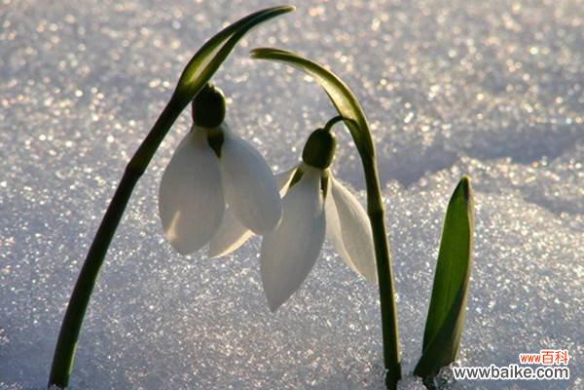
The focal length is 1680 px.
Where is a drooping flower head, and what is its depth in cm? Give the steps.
Location: (307, 224)
Endpoints: (264, 289), (334, 138)
Apparent size = √((334 − 264)² + (289 − 138)²) = 166 px
Real size ≈ 2.8 cm
Depth = focal length × real size / apparent size = 1680 × 2.8 / 166 = 28.3 cm
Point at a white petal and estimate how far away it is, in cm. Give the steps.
Location: (294, 241)
Endpoints: (272, 310), (316, 170)
Apparent size = √((316 − 272)² + (310 − 170)²) = 147 px
Real size ≈ 2.4 cm
Depth = focal length × real size / apparent size = 1680 × 2.4 / 147 = 27.4 cm
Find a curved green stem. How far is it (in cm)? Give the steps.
Location: (132, 175)
Endpoints: (51, 383), (267, 9)
Apparent size = √((267 − 51)² + (383 − 9)²) = 432 px
Real size ≈ 7.2 cm
Depth = focal length × real size / apparent size = 1680 × 7.2 / 432 = 28.0 cm
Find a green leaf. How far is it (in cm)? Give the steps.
Location: (449, 286)
Endpoints: (433, 375), (466, 176)
Apparent size = √((466 − 433)² + (375 − 176)²) = 202 px
Real size ≈ 3.5 cm
Depth = focal length × real size / apparent size = 1680 × 3.5 / 202 = 29.1 cm
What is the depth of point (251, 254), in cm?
35.8
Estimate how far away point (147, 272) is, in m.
0.346
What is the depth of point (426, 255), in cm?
36.1
